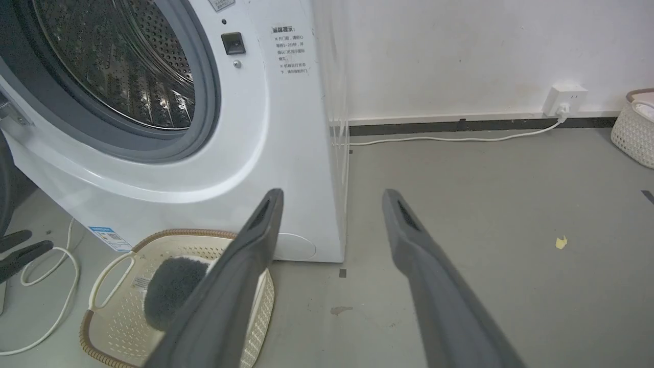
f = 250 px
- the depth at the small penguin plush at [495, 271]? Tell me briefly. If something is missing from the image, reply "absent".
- absent
- Find the distance between the drum at [127, 66] and the camera. Use a full sentence. If something is missing from the image, reply "absent".
- The drum at [127, 66] has a depth from the camera of 44.1 cm.
